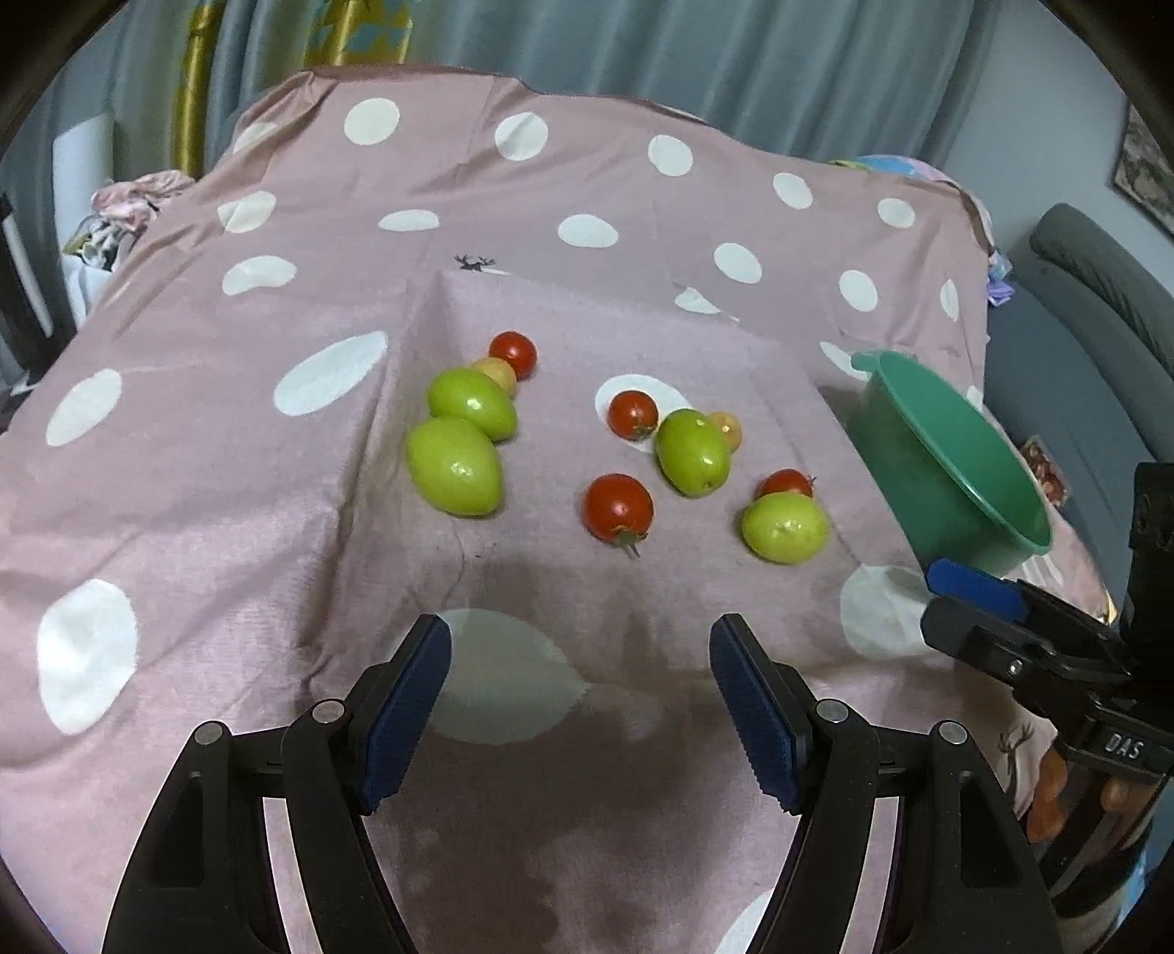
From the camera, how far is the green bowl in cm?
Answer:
around 19.1 cm
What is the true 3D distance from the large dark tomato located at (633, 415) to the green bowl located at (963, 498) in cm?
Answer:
around 20.1 cm
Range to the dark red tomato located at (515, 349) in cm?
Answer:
around 24.6 cm
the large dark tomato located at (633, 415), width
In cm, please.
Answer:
around 2.8 cm
